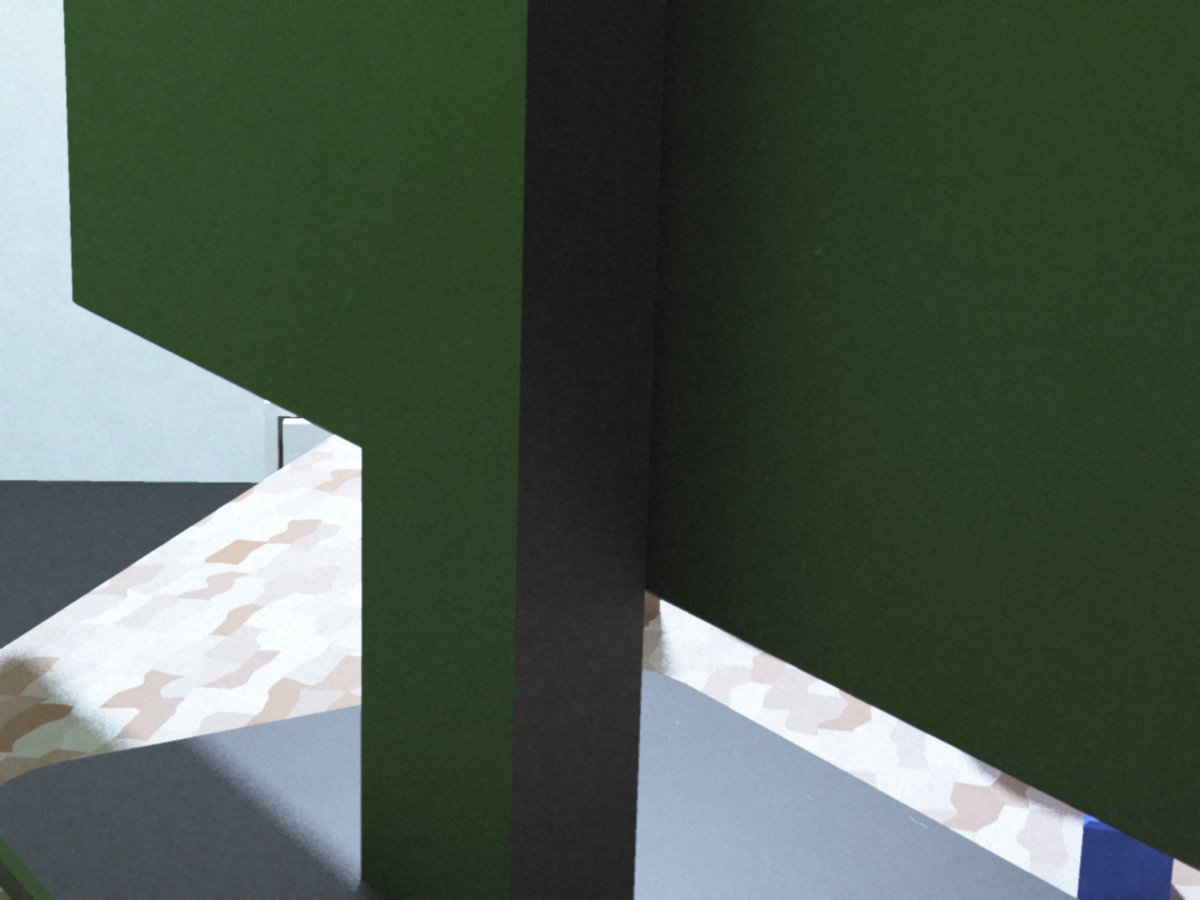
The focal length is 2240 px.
From the camera, how far is the spot at pixel 653,62? 350 mm
What's the length of the vector from the spot at pixel 653,62 to the spot at pixel 353,733? 197 mm
How much farther from the viewer is the spot at pixel 103,294 than the spot at pixel 353,733? 89 mm
What's the additional depth of the spot at pixel 72,693 compared with the spot at pixel 907,294? 228 mm
How far off is the spot at pixel 336,712 from whoever took this picture? 503 mm
What's the distance to the spot at pixel 677,753 from the camera position? 486 mm
What's the distance between the spot at pixel 677,753 and the spot at pixel 336,712? 78 mm
Give me the direct distance from the spot at pixel 103,294 to the spot at pixel 72,693. 108 mm
